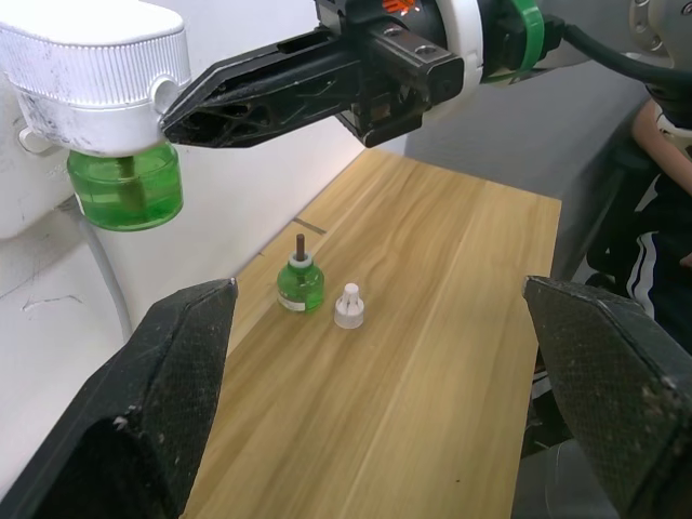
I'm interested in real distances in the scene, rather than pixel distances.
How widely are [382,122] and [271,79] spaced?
1.91 inches

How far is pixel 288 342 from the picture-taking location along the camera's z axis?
0.393 m

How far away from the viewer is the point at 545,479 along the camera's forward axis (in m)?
0.383

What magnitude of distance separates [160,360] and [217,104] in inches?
3.77

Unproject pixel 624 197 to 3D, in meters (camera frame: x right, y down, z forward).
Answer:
(0.593, -0.129, 0.901)

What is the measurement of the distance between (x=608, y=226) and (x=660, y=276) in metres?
0.146

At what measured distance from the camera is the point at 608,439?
7.1cm

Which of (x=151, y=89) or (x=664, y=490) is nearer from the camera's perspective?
(x=664, y=490)

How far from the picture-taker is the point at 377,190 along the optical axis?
0.590 m

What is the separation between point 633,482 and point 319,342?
339mm

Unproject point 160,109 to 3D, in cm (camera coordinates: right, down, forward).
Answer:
(-5.8, -4.7, 13.6)

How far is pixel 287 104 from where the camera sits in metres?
0.147

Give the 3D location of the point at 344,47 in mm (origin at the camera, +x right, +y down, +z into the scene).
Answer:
(0, -77, 156)

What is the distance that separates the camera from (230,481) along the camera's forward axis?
11.89 inches

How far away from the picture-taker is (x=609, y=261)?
969mm

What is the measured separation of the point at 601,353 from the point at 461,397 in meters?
0.305

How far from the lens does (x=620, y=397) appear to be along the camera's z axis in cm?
6.8

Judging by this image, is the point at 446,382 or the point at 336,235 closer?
the point at 446,382

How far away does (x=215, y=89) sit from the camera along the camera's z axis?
0.449ft

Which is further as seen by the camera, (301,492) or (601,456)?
(301,492)

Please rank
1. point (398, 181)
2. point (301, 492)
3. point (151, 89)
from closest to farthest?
point (151, 89)
point (301, 492)
point (398, 181)

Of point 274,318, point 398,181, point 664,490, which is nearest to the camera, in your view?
point 664,490

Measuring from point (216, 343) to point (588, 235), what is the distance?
1063 millimetres
